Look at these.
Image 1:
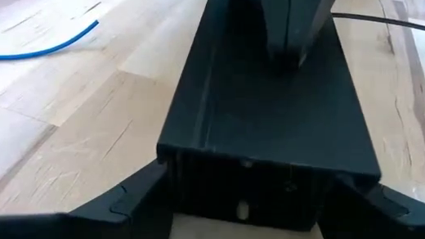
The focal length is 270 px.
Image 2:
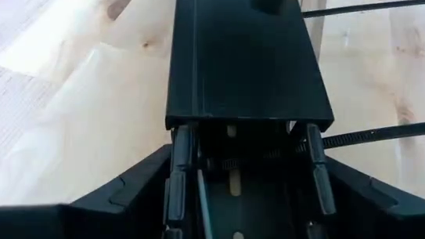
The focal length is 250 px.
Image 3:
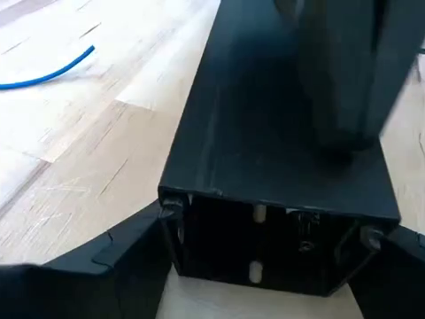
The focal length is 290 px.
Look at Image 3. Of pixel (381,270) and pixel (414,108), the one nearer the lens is pixel (381,270).
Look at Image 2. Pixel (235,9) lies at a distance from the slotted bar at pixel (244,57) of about three centimetres.
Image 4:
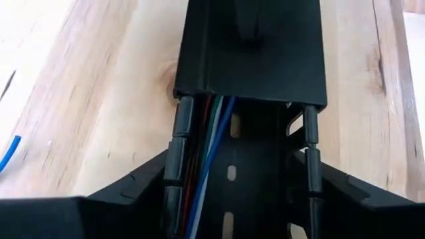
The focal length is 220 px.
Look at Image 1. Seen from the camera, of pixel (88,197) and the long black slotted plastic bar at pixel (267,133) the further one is pixel (88,197).
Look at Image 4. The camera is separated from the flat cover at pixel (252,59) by eight centimetres.
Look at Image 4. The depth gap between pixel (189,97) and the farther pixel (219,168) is two centimetres.
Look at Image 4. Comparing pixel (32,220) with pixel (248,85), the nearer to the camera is pixel (32,220).
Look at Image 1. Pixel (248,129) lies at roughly eight centimetres from the camera.
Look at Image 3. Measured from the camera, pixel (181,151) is eight centimetres away.
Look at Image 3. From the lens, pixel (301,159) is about eight centimetres away.
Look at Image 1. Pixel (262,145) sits eight centimetres from the camera.
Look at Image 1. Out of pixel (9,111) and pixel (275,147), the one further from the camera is pixel (9,111).
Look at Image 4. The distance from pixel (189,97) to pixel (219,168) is four centimetres.
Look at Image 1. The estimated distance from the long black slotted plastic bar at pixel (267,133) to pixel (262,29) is six centimetres.
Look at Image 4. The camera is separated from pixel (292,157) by nine centimetres.
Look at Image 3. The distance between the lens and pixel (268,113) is nine centimetres.
